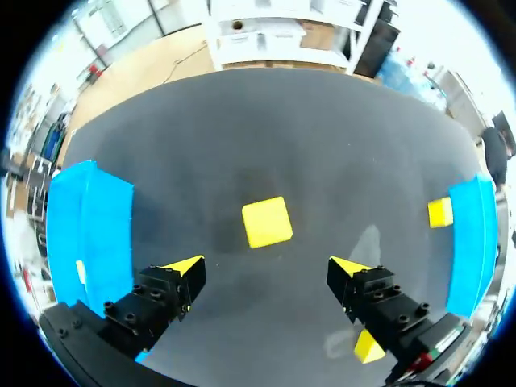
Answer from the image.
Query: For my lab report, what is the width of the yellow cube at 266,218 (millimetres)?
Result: The width of the yellow cube at 266,218 is 31 millimeters.
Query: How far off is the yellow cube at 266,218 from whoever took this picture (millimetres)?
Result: The camera is separated from the yellow cube at 266,218 by 120 millimeters.
